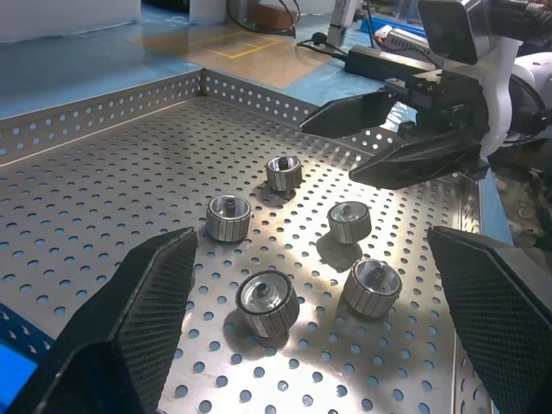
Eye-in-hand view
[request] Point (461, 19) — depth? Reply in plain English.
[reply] The camera is separated from point (461, 19) by 18.6 centimetres.
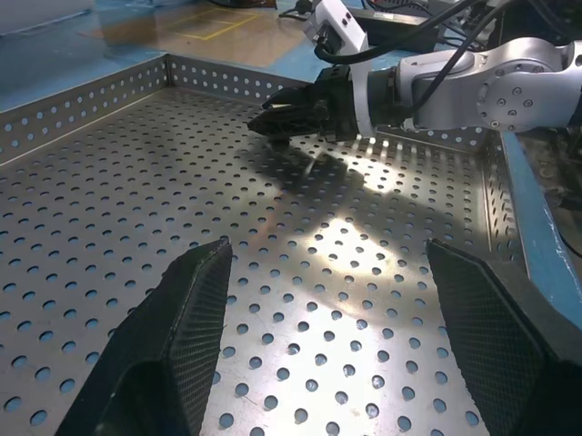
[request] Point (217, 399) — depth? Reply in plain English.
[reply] The camera is separated from point (217, 399) by 16.1 centimetres.
